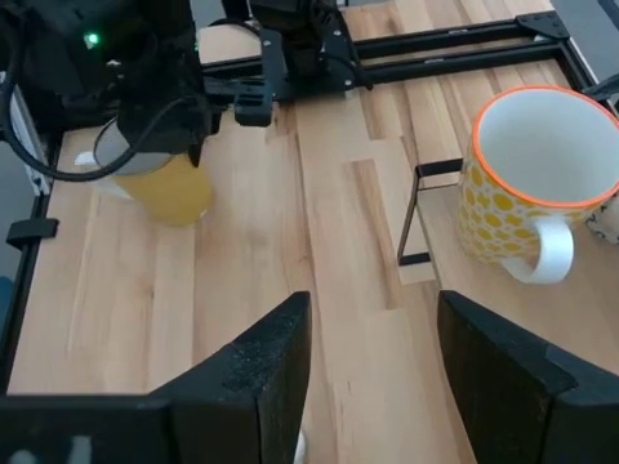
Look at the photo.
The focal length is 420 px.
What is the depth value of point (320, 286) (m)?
Somewhere near 0.468 meters.

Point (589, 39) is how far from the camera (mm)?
Close to 1704 millimeters.

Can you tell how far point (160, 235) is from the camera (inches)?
Maybe 20.7 inches.

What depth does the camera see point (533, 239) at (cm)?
About 23.0 centimeters from the camera.

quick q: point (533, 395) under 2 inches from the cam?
no

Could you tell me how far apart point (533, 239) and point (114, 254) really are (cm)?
Looks like 46.3 centimeters.

